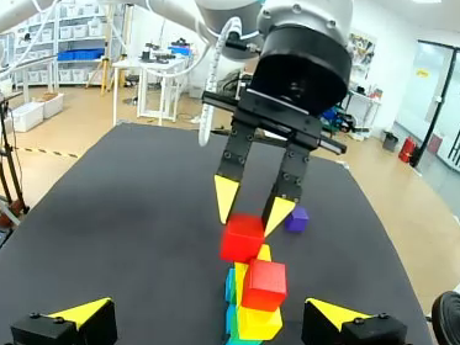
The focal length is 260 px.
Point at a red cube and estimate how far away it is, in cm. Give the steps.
Location: (264, 282)
Edge pixels: (261, 310), (269, 261)
Size in pixels = sqrt((269 - 261)^2 + (310 - 261)^2) = 50 px
Real size ≈ 4.0 cm
Distance from the camera = focal length * real size / size in pixels = 260 * 4.0 / 50 = 20.8 cm
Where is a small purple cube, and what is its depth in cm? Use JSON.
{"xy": [297, 221], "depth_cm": 42.0}
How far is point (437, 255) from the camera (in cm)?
164.4
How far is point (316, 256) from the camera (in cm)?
38.8
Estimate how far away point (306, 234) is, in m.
0.428
